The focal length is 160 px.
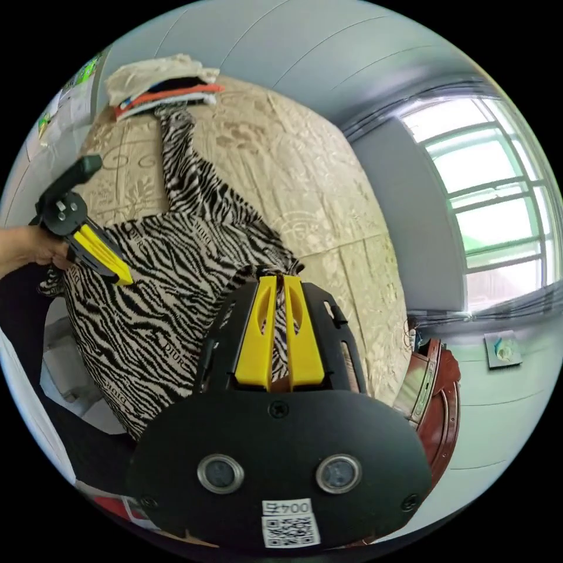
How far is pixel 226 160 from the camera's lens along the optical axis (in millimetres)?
433

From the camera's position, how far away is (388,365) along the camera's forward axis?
100.7 centimetres

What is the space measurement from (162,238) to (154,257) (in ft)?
0.15

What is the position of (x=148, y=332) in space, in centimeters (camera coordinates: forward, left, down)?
(27.9, 29.5, 9.7)

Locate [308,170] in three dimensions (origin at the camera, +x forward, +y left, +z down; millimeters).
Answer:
(682, -123, -577)

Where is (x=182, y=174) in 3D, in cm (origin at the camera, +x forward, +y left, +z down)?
(33.3, 27.5, -30.8)

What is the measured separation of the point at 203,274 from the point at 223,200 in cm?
21.2

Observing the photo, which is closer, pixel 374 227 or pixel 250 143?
pixel 250 143

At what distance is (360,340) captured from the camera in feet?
2.54

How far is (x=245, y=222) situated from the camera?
1.462 feet

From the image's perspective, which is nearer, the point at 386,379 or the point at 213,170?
the point at 213,170

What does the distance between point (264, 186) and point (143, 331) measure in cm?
56.4

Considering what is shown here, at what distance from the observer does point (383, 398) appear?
923 mm

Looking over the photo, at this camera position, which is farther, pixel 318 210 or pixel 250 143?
pixel 318 210

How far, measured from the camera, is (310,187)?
66.8cm

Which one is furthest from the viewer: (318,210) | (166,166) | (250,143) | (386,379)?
(386,379)

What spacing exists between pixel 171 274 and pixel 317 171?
82.8cm

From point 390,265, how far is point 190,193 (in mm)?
1423

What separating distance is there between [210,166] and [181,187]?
11.4cm

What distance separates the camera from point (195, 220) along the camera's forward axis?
359mm

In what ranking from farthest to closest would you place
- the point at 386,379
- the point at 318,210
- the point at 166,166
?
the point at 386,379
the point at 318,210
the point at 166,166

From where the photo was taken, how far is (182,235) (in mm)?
339

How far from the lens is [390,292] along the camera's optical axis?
110.6 centimetres
